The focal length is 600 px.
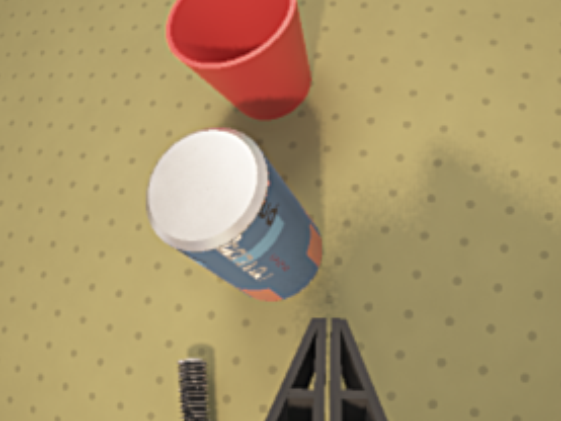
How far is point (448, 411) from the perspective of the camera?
0.33 metres

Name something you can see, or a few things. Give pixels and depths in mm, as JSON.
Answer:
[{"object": "can", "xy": [233, 215], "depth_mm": 279}, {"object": "cup", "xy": [237, 27], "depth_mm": 429}]

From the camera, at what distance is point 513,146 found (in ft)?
1.24

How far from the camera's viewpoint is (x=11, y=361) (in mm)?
436

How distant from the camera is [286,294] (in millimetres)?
374

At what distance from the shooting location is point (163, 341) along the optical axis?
1.320ft

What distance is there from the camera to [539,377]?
321 millimetres

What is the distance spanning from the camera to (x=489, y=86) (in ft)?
1.30

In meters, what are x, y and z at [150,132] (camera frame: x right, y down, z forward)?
(-0.103, -0.062, 0.468)

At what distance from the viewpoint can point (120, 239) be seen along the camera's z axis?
44.2 centimetres
